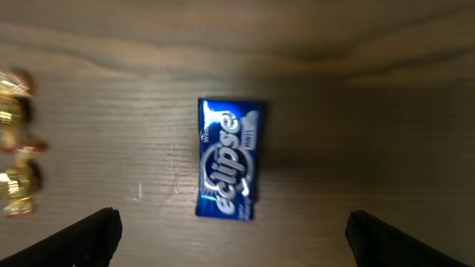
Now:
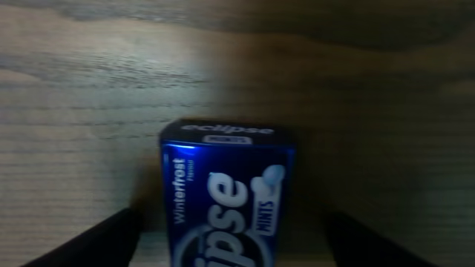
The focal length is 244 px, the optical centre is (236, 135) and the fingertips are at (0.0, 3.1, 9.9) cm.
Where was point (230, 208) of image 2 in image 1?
[230, 133]
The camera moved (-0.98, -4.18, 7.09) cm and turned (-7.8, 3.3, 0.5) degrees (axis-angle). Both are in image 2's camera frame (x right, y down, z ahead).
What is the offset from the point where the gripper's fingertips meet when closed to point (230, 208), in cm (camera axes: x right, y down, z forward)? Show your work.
Same point in image 1: (230, 133)
Lens distortion: small
Corrected for the turn = (230, 133) rotated by (7.8, -3.3, -0.5) degrees = (216, 100)
Disparity in y = 100 − 208 = -108 px
Pixels from centre = 100 − 135 = -35 px
Depth = (focal length × move down − pixels from centre × move ahead) / disparity = (244 × (-4.18) − (-35) × 7.09) / (-108) = (-1019.92 − (-248.15)) / (-108) = -771.77 / (-108) = 7.1 cm
Right of the camera = (x − centre x) × depth / focal length = (230 − 236) × 7.1 / 244 = -0.2 cm
Down from the camera = (y − centre y) × depth / focal length = (208 − 135) × 7.1 / 244 = 2.1 cm
Offset = (right, down, depth) − fingertips = (-0.2, 2.1, 7.1) − (0.0, 3.1, 9.9) = (-0.2, -1.0, -2.8) cm
Would closing now pinch that exact spot? no
